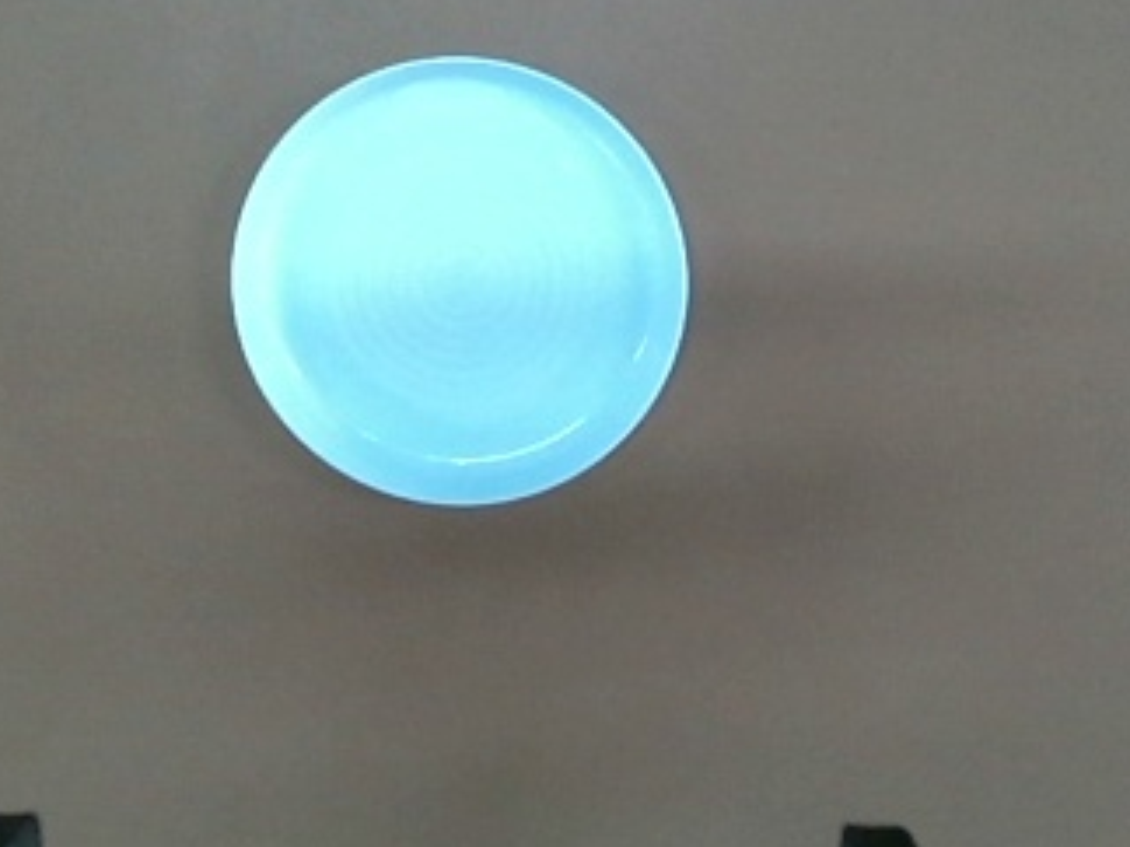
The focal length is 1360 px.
* **the light blue plate width (real):** 18.3 cm
